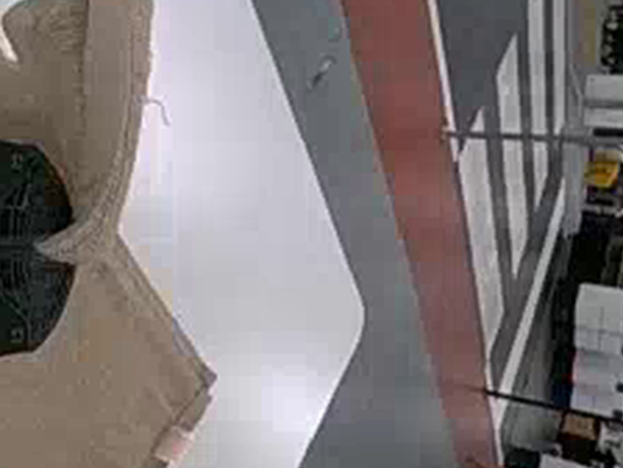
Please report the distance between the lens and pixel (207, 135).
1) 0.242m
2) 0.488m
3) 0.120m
2) 0.488m
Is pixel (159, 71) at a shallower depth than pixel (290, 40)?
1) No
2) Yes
2) Yes
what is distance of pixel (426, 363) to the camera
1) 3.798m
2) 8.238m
1) 3.798m
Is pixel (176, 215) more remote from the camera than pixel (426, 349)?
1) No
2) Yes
1) No
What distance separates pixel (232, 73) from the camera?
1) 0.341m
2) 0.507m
2) 0.507m
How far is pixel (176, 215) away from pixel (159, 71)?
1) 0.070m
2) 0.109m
2) 0.109m
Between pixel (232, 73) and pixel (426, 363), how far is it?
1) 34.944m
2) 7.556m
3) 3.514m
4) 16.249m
3) 3.514m
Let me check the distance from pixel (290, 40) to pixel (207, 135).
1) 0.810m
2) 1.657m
2) 1.657m
